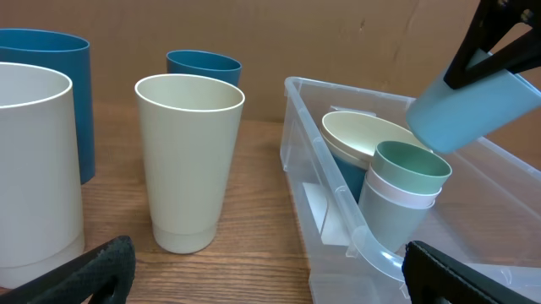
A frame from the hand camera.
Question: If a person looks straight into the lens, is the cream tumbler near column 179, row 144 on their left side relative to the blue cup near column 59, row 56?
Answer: yes

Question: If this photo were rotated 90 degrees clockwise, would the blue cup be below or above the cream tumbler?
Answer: above

